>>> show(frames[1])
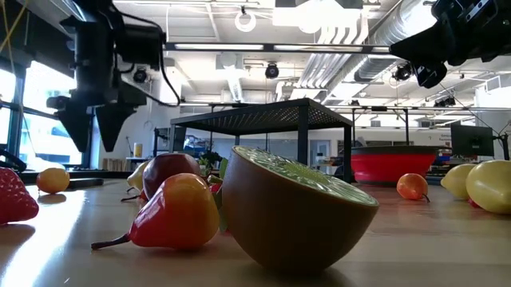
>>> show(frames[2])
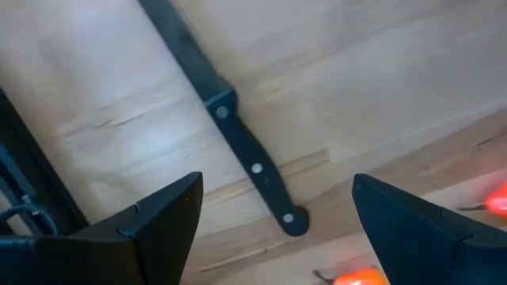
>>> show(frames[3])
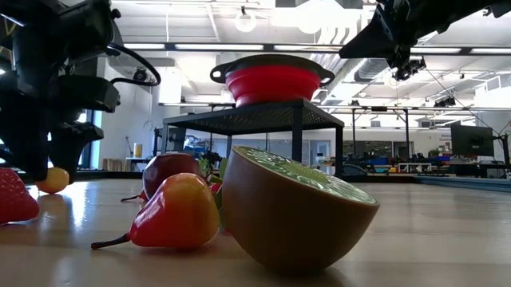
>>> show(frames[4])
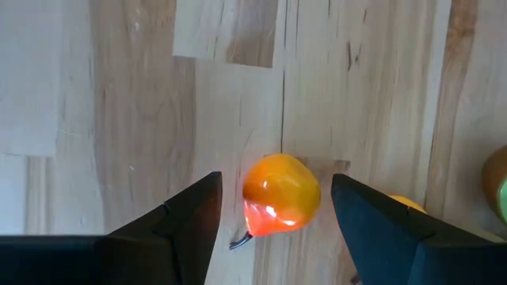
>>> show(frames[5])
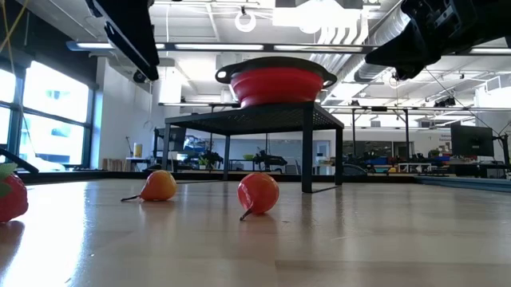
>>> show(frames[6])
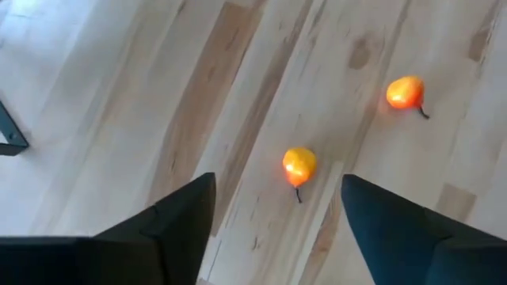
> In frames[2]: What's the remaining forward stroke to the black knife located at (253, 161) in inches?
2.0 in.
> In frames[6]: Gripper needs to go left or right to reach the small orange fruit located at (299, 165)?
Right.
